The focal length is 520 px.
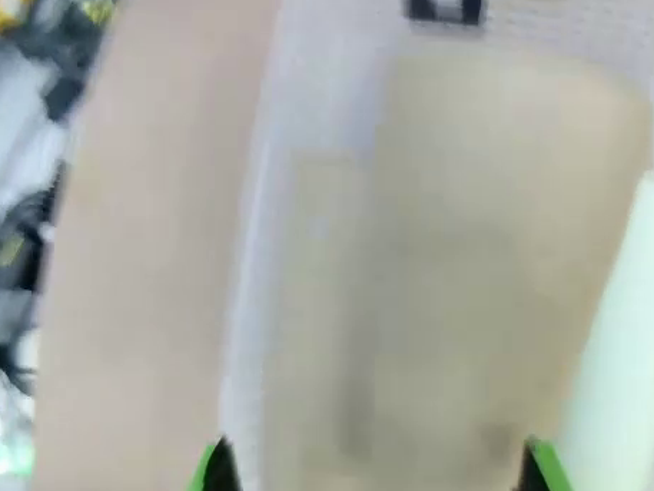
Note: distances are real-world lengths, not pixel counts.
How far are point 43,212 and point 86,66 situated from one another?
177 millimetres

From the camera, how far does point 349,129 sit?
30.7 cm

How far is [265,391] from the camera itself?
0.299 metres

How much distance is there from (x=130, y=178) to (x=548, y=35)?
290 millimetres

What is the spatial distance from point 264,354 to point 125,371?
0.350 feet

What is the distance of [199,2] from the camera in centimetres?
35.8

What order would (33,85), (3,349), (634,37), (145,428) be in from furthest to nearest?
(33,85) → (3,349) → (145,428) → (634,37)

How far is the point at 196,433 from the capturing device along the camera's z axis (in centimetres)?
30.8

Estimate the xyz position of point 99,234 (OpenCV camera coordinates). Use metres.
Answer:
(-0.164, -0.011, 0.354)

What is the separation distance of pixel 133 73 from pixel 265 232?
0.574 ft

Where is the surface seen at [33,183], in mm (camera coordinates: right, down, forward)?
(-365, -84, 579)

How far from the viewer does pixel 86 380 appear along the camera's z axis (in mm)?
341

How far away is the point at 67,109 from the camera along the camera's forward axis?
568 mm

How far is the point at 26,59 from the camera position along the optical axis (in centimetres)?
61.4

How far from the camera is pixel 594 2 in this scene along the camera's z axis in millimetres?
272

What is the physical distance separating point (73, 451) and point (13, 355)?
0.291m

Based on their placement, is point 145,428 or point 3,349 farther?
point 3,349

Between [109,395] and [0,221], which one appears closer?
[109,395]

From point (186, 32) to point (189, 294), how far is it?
0.629ft

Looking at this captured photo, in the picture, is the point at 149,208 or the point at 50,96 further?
the point at 50,96

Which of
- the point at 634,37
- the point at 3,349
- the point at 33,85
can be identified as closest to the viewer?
the point at 634,37

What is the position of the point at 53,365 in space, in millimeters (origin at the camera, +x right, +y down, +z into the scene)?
(-210, 85, 353)

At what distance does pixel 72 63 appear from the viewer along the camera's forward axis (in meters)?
0.550
